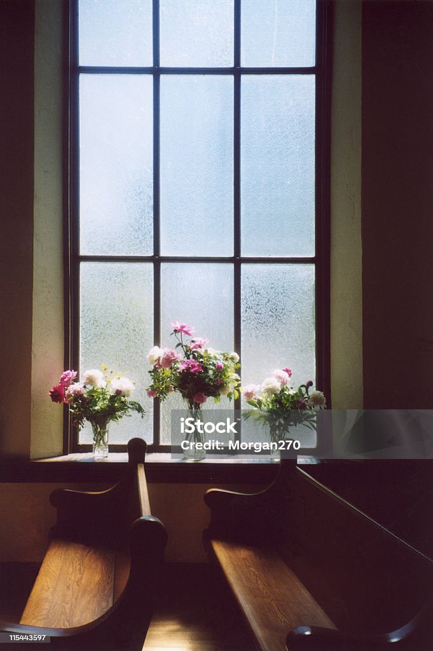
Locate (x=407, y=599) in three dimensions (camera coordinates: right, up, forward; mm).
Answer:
(524, -751, 1298)

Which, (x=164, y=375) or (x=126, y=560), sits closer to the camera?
(x=126, y=560)

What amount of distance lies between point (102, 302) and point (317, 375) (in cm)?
152

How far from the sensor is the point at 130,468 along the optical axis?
260 centimetres

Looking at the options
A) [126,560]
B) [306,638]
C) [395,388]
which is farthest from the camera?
[395,388]

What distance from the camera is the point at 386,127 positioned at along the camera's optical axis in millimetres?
2891

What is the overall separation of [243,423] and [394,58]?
96.5 inches

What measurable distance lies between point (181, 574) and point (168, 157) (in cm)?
261

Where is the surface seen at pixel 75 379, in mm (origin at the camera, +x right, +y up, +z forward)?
(-924, -352, 3105)

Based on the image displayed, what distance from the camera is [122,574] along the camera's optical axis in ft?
6.69

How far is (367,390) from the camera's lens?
2.85 m

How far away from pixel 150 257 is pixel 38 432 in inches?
51.5

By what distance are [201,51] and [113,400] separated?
2.39 m

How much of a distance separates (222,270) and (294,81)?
1.37m

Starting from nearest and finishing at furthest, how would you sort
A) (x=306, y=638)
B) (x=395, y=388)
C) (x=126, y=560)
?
(x=306, y=638)
(x=126, y=560)
(x=395, y=388)

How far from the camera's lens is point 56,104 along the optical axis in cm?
310

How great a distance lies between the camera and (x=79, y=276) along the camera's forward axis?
3186mm

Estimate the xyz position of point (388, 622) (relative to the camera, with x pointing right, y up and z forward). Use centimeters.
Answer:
(50, -87, 138)

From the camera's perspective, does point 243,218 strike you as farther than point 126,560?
Yes

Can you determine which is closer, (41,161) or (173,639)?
(173,639)

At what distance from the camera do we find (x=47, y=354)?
116 inches

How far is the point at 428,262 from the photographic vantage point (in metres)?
2.86

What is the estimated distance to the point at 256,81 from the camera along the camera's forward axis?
10.5ft
